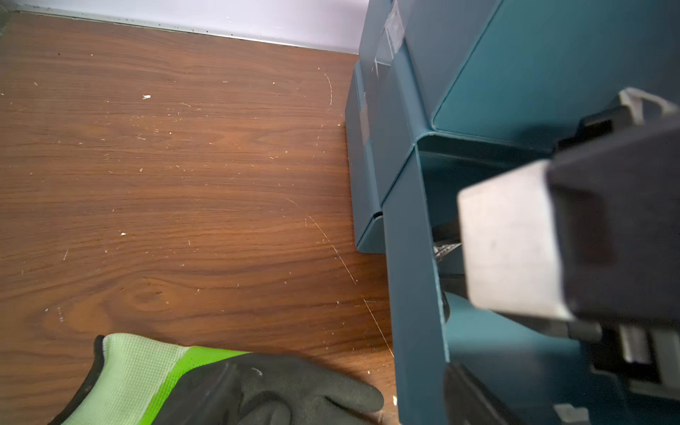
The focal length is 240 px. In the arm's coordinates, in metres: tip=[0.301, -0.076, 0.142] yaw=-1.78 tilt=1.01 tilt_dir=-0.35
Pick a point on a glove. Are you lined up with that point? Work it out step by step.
Glove: at (152, 383)
Where the gripper would land if lowered vertically: (309, 373)
Offset right in the picture ~ -0.112 m
Offset up in the picture ~ -0.006 m
Picture right, in the arm's axes = (cos(yaw), sin(yaw)) = (cos(-1.78), sin(-1.78)) = (-0.208, -0.978)
Picture up, in the arm's axes = (-sin(yaw), cos(yaw)) = (0.978, -0.208)
Move = offset right * picture right + offset up * picture up = -0.112 * (-0.208, -0.978) + (-0.006) * (0.978, -0.208) = (0.017, 0.111) m
Goal = tip + move = (0.301, -0.076) + (0.017, 0.111) = (0.318, 0.035) m
Distance to move = sqrt(0.017**2 + 0.111**2) = 0.112 m
Lined up (within 0.02 m)? 0.112 >= 0.02, so no
